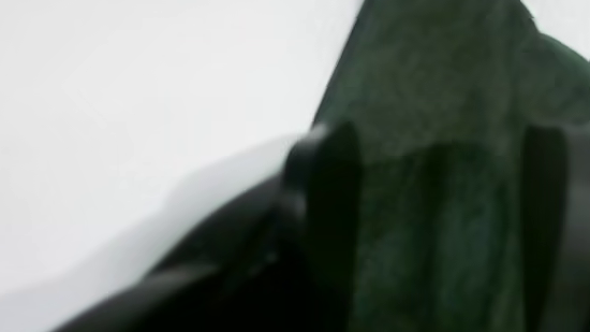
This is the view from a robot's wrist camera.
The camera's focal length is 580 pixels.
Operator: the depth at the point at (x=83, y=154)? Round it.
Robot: 12 cm
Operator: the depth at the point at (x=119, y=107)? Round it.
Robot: 12 cm
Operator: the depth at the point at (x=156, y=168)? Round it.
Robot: 12 cm
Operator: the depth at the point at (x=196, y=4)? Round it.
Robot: 13 cm
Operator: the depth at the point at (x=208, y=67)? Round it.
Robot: 13 cm
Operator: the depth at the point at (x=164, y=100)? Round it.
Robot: 13 cm
